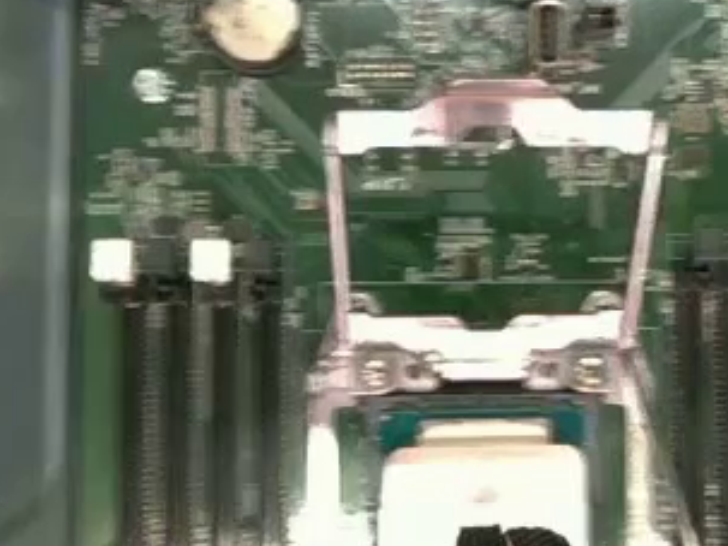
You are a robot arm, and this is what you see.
- measured depth of the spot at [726, 229]: 8.3 inches
- measured depth of the spot at [700, 330]: 8.3 inches
- the spot at [532, 157] camera depth: 8.4 inches
- true distance the spot at [78, 523] to the spot at [109, 63]: 4.0 inches
- the spot at [217, 128] camera distance: 8.6 inches
